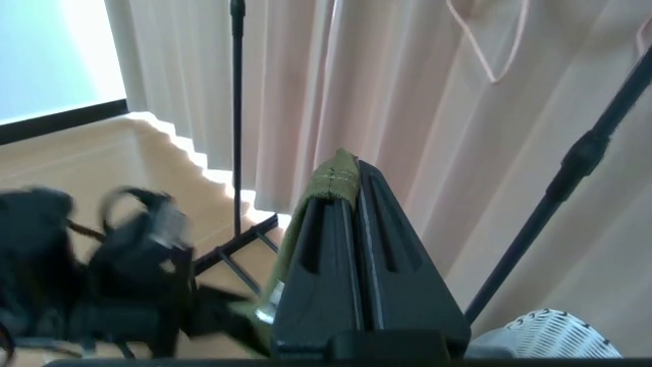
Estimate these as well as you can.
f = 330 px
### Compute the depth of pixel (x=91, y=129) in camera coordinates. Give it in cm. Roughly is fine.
160

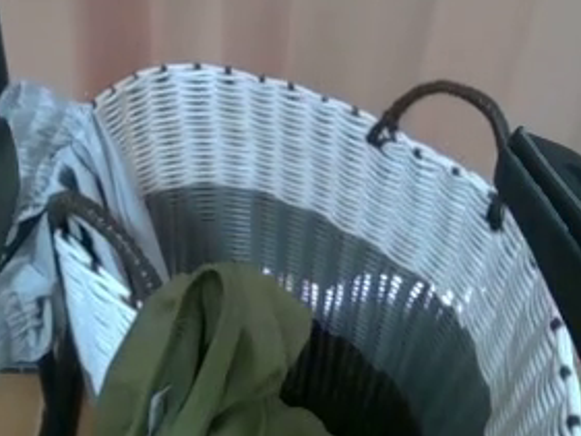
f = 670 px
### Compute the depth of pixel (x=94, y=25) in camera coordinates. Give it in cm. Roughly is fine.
72

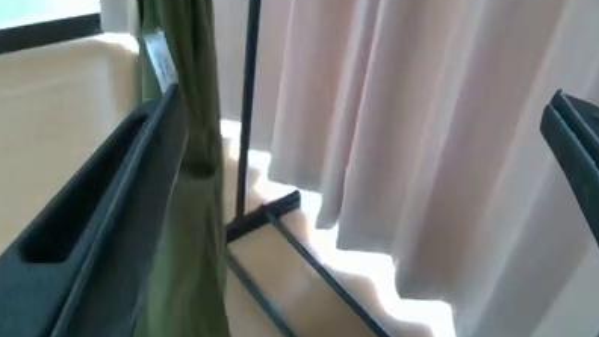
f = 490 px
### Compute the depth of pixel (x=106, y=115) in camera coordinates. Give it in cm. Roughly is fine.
147

